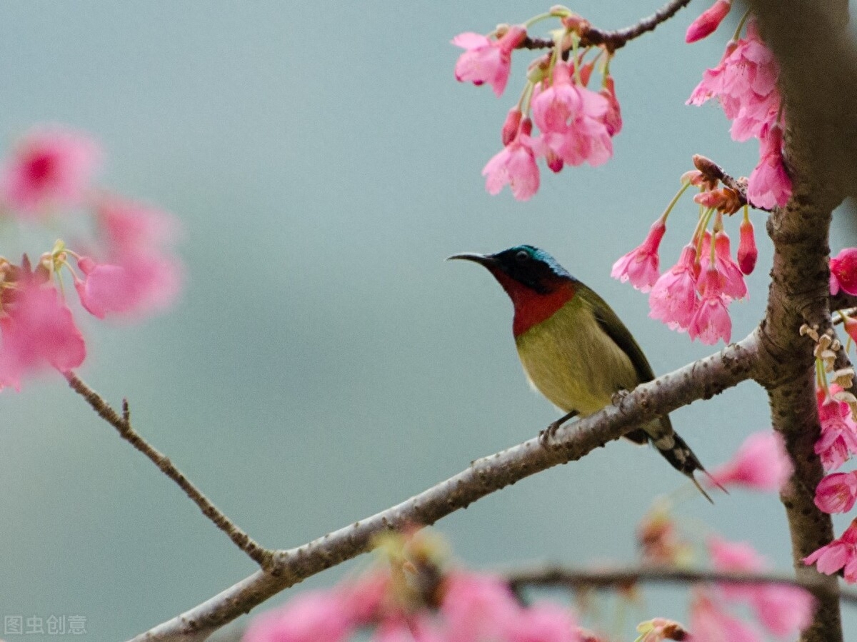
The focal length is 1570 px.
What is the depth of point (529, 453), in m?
0.423
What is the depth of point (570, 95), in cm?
34.7
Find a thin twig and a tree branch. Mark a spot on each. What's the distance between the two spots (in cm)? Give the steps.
Thin twig: at (168, 470), depth ≈ 38.4 cm
Tree branch: at (470, 487), depth ≈ 41.7 cm
Gap across the image ≈ 7.5 cm
Depth gap = 41.7 − 38.4 = 3.3 cm
Straight-line distance = √(gap across the image² + depth gap²) = √(7.5² + 3.3²) = 8.2 cm
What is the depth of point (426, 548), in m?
0.286
